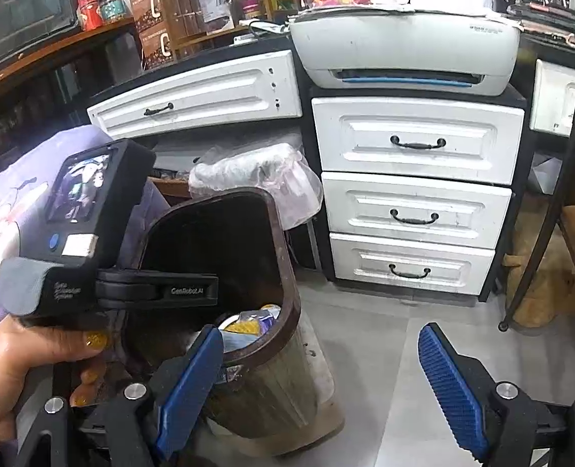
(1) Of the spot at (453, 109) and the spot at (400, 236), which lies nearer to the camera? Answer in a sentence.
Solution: The nearer to the camera, of the spot at (453, 109) and the spot at (400, 236), is the spot at (453, 109).
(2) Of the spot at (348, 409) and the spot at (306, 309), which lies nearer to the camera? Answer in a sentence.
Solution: The nearer to the camera, of the spot at (348, 409) and the spot at (306, 309), is the spot at (348, 409).
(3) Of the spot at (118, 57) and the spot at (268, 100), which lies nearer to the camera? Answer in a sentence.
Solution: The nearer to the camera, of the spot at (118, 57) and the spot at (268, 100), is the spot at (268, 100).
